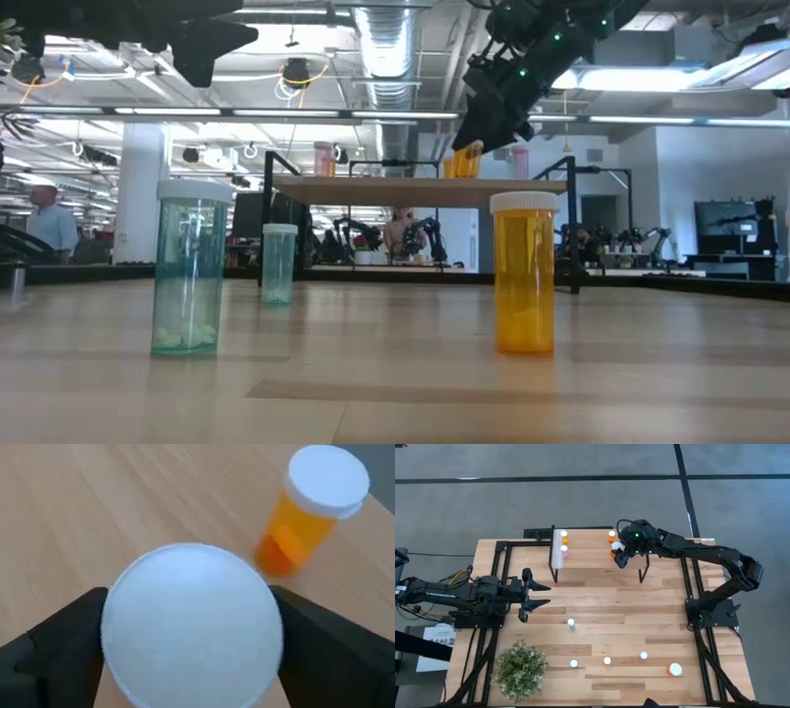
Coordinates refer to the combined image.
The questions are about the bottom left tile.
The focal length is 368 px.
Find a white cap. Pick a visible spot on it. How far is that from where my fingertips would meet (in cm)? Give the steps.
Where the fingertips would meet: at (188, 603), depth ~ 10.9 cm
White cap: at (191, 632), depth ~ 8.6 cm
Forward = object depth - fingertip depth = 8.6 - 10.9 = -2.3 cm
Right of the fingertips ~ -0.1 cm
Down from the fingertips ~ 0.3 cm
Distance = sqrt(forward**2 + right**2 + down**2) = sqrt((-2.3)**2 + (-0.1)**2 + 0.3**2) = 2.3 cm
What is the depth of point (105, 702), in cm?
14.2
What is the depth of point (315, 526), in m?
0.13
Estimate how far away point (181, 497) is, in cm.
18.7
